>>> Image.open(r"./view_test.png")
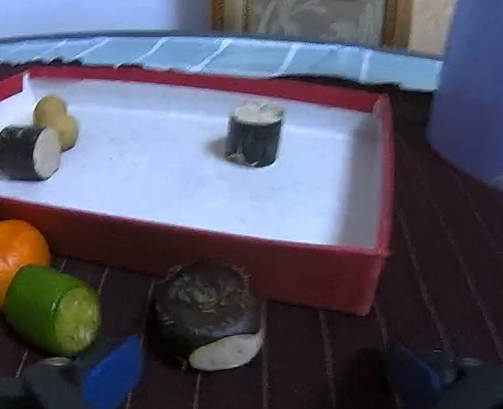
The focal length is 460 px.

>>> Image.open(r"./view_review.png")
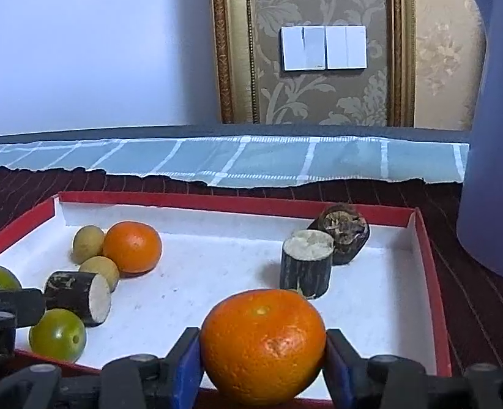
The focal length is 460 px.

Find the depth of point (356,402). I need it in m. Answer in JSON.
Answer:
{"estimate_m": 0.094}
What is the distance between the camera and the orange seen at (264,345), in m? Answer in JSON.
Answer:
{"estimate_m": 0.123}
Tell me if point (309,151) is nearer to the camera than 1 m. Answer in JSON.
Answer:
{"estimate": true}
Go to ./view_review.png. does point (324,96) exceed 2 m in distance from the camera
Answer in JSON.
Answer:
{"estimate": false}
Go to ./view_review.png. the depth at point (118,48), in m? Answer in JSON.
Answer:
{"estimate_m": 0.946}
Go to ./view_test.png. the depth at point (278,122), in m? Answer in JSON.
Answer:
{"estimate_m": 0.271}
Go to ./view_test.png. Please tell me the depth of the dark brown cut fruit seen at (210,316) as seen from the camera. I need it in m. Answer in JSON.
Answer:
{"estimate_m": 0.154}
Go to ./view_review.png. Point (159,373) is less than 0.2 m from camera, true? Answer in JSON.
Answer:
{"estimate": true}
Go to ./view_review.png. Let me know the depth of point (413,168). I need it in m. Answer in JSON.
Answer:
{"estimate_m": 0.498}
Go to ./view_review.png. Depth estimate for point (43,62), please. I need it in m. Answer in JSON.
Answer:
{"estimate_m": 0.944}
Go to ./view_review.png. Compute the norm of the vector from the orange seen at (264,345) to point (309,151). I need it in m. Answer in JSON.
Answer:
{"estimate_m": 0.447}
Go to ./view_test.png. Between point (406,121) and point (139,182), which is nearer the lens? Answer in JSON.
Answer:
{"estimate": "point (139,182)"}
